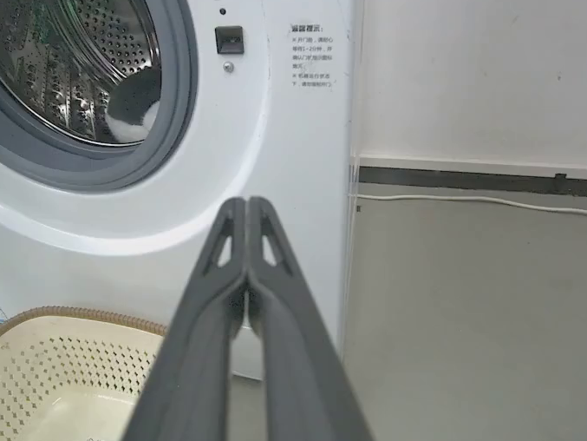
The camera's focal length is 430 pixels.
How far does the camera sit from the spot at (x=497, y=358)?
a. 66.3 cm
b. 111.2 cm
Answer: a
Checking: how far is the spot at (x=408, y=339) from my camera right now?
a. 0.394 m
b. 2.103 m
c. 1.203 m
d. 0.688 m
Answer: d
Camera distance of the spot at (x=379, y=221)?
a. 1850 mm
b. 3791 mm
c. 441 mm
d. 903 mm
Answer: d
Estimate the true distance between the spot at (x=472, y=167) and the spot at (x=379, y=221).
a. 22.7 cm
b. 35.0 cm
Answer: a
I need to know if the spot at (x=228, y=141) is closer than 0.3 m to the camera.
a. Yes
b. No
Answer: b
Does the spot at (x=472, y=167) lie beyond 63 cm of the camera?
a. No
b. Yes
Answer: b
